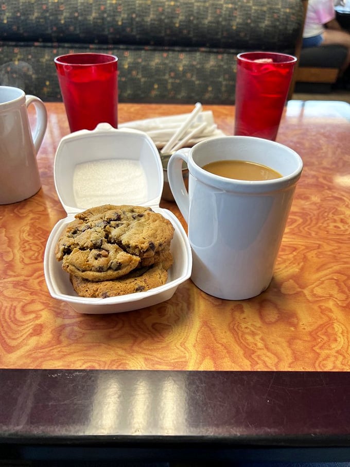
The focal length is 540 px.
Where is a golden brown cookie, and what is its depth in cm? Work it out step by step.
Position in the image: (112, 241)
Opposite edges: (55, 253), (173, 228)
Apparent size = √((173 − 55)² + (253 − 228)²) = 121 px
Physical size ≈ 10.3 cm
Distance from the camera = focal length × physical size ÷ apparent size = 540 × 10.3 ÷ 121 = 46.0 cm
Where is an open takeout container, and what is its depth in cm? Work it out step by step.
Position in the image: (73, 203)
Opposite edges: (101, 124), (122, 310)
Apparent size = √((122 − 101)² + (310 − 124)²) = 187 px
Physical size ≈ 19.8 cm
Distance from the camera = focal length × physical size ÷ apparent size = 540 × 19.8 ÷ 187 = 57.2 cm
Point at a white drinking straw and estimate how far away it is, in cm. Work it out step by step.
Position in the image: (182, 128)
Opposite edges: (163, 153), (201, 104)
Apparent size = √((201 − 163)² + (153 − 104)²) = 62 px
Physical size ≈ 7.5 cm
Distance from the camera = focal length × physical size ÷ apparent size = 540 × 7.5 ÷ 62 = 65.3 cm
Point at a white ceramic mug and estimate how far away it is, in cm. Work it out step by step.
Position in the image: (234, 213)
Opposite edges: (231, 298), (237, 136)
Apparent size = √((237 − 231)² + (298 − 136)²) = 162 px
Physical size ≈ 13.5 cm
Distance from the camera = focal length × physical size ÷ apparent size = 540 × 13.5 ÷ 162 = 45.0 cm
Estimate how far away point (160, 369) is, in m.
0.415
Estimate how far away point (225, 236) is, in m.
0.439
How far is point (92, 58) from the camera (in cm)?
68.7
